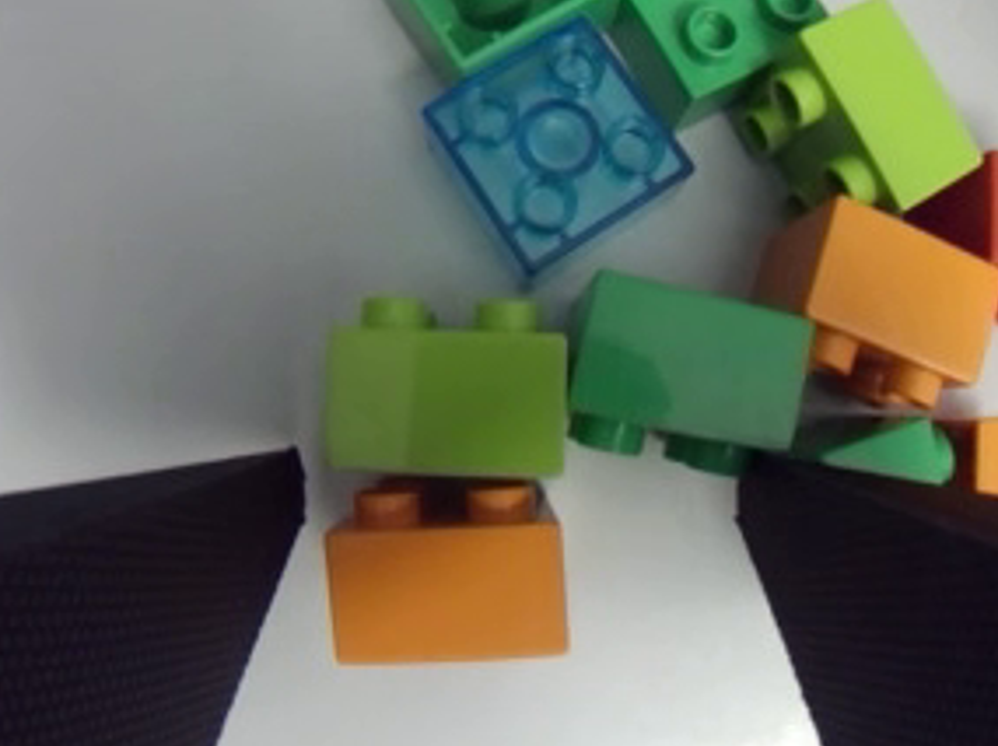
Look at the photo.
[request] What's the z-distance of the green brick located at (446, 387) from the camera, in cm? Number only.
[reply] 10.1
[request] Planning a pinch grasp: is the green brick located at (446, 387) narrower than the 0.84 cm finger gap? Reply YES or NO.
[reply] NO
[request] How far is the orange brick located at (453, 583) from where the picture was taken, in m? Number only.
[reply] 0.097
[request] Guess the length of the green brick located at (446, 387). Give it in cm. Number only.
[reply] 3.1
